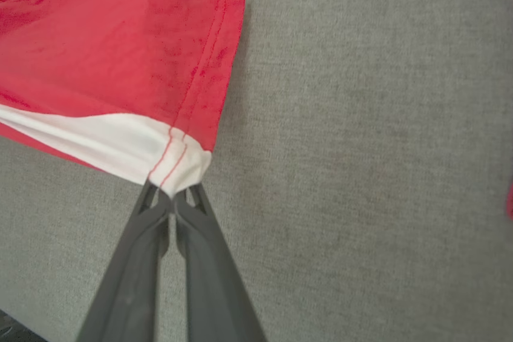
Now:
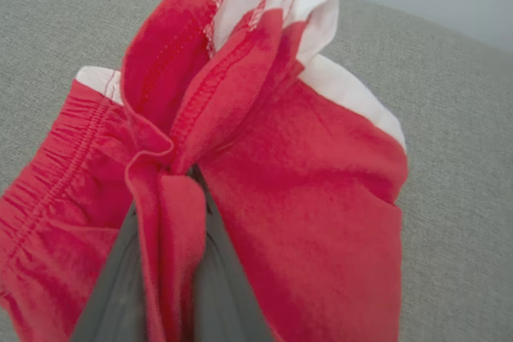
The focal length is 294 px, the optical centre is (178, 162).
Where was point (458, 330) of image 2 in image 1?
[311, 17]
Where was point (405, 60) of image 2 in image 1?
out of view
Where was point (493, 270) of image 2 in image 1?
out of view
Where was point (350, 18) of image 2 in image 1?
out of view
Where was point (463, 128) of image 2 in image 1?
out of view
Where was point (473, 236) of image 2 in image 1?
out of view
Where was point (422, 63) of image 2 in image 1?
out of view
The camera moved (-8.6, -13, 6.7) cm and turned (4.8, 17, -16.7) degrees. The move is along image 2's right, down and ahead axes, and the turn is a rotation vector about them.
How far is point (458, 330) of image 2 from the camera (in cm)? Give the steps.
Match in image 1: (311, 17)
Lens distortion: too large to triangulate
Depth by eye ≈ 12.8 cm
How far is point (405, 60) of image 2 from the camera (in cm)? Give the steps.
Match in image 1: out of view, so can't triangulate
Depth by eye ≈ 19.5 cm
